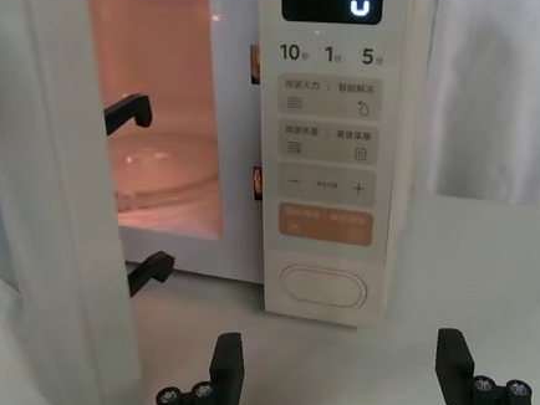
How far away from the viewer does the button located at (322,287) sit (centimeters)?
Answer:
31.9
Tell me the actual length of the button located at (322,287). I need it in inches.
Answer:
2.2
